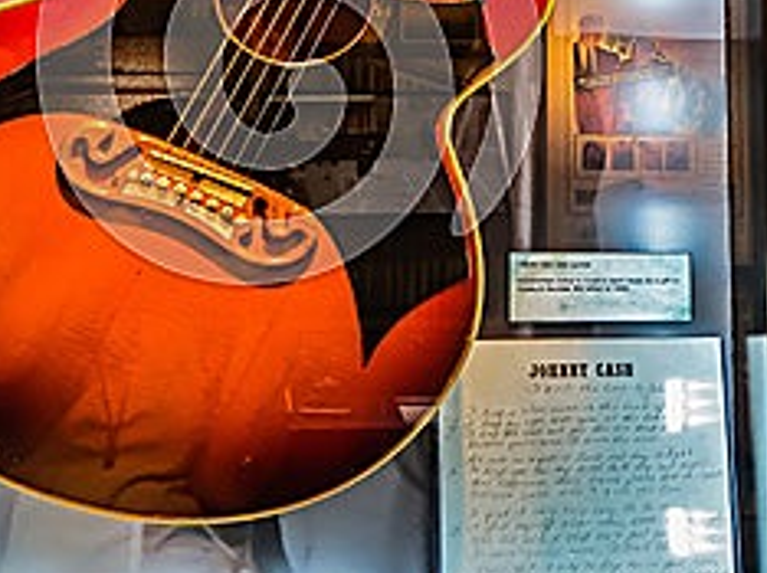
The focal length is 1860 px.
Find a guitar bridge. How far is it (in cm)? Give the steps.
Location: (185, 198)
Edges: (60, 145), (313, 253)
Size in the image = √((313 − 60)² + (253 − 145)²) = 275 px
True size ≈ 21.2 cm
Depth = focal length × true size ÷ size in the image = 1860 × 21.2 ÷ 275 = 143.4 cm
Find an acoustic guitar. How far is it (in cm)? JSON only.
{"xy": [234, 109], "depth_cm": 145.7}
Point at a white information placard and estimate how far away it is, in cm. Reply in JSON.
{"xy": [588, 522], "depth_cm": 147.5}
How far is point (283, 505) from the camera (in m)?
1.43
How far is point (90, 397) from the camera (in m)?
1.41
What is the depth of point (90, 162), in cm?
143.2
